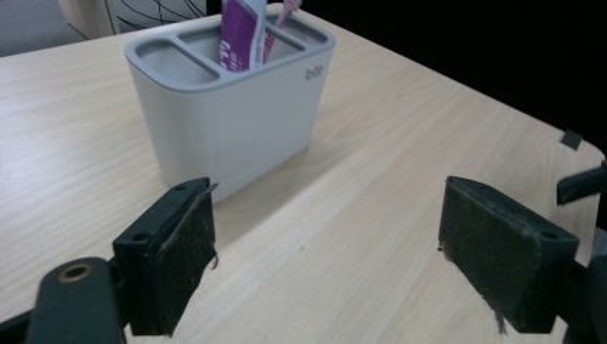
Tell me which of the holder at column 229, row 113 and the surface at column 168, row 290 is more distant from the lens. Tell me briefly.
the holder at column 229, row 113
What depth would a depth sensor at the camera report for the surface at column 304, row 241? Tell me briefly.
I'd say 0.247 m.
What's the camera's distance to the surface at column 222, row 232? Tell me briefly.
Close to 0.240 m.
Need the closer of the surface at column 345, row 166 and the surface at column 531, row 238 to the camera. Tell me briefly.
Should be the surface at column 531, row 238.
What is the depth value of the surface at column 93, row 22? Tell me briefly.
Looks like 1.533 m.
